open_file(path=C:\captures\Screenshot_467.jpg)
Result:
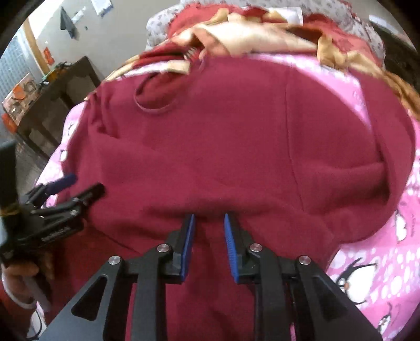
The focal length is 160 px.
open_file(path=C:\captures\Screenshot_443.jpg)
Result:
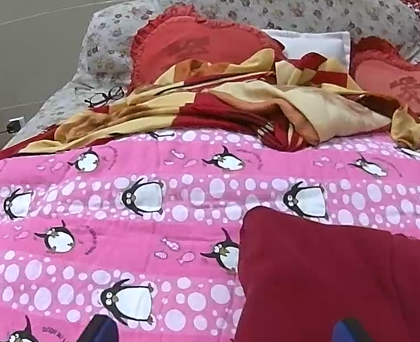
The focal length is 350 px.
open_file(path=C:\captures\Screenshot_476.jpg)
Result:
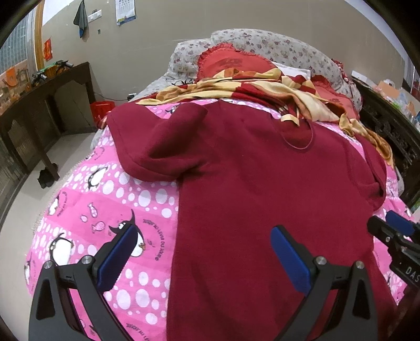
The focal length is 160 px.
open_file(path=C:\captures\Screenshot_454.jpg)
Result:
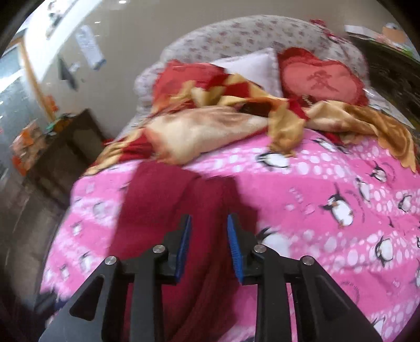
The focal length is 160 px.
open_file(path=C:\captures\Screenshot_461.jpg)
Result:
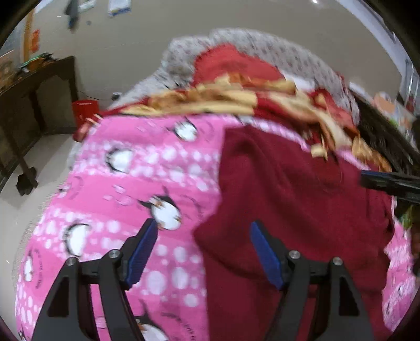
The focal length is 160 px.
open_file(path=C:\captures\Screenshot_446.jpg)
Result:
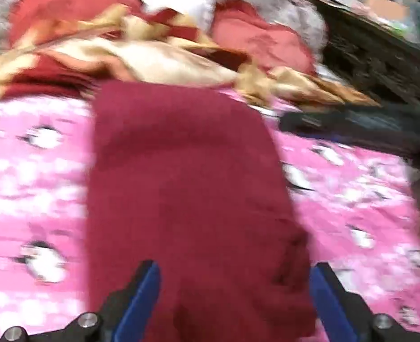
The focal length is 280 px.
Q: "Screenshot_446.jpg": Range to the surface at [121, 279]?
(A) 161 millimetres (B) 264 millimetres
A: (A) 161 millimetres
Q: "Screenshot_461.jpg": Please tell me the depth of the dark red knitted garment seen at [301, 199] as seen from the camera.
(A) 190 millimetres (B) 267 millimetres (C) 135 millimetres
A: (A) 190 millimetres
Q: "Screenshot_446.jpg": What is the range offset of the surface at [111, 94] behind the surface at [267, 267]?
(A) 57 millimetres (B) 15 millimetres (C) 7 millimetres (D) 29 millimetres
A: (A) 57 millimetres
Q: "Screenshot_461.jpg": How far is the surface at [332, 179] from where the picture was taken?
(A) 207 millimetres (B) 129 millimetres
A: (A) 207 millimetres
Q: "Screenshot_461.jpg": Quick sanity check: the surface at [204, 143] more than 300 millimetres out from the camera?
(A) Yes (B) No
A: (B) No
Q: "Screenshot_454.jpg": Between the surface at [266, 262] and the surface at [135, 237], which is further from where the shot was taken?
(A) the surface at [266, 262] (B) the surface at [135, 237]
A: (B) the surface at [135, 237]
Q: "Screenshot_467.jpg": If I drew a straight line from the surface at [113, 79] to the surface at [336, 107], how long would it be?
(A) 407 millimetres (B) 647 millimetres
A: (A) 407 millimetres
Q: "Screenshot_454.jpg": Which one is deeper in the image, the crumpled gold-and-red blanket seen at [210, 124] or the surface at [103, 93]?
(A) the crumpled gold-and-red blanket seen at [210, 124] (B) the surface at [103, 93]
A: (B) the surface at [103, 93]
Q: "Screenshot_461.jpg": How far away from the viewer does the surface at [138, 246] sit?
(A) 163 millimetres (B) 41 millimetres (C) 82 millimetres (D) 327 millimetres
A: (C) 82 millimetres
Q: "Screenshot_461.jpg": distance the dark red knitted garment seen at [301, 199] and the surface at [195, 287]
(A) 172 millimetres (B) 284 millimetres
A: (A) 172 millimetres
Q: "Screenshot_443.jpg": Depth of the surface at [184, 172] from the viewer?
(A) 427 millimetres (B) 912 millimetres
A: (A) 427 millimetres
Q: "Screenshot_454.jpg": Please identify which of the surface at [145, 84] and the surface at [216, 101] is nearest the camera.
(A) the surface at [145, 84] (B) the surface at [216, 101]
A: (B) the surface at [216, 101]
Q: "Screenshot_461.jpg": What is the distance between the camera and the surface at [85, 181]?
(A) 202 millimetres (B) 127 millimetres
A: (A) 202 millimetres
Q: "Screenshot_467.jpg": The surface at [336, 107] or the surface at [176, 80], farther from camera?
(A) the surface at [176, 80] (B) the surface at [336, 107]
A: (A) the surface at [176, 80]
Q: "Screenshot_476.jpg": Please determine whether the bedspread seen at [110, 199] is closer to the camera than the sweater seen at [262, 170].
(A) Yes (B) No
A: (A) Yes
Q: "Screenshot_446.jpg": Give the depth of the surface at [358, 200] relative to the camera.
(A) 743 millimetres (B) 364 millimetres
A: (B) 364 millimetres
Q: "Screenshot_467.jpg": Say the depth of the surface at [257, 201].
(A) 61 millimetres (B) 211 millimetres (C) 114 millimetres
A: (C) 114 millimetres
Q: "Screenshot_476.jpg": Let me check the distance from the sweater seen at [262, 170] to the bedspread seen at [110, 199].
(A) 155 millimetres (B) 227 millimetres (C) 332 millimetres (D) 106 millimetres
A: (B) 227 millimetres
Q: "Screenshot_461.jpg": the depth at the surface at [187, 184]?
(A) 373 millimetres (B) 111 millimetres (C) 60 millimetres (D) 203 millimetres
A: (D) 203 millimetres
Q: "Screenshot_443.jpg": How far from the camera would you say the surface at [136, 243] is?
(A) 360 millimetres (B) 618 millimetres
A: (A) 360 millimetres
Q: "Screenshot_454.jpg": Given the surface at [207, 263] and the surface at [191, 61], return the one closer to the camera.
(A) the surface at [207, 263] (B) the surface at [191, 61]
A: (A) the surface at [207, 263]
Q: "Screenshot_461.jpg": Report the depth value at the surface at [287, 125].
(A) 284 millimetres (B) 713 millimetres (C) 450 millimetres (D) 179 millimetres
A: (A) 284 millimetres
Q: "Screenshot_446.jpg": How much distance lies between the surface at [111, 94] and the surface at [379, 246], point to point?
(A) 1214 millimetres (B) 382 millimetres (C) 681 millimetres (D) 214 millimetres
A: (B) 382 millimetres
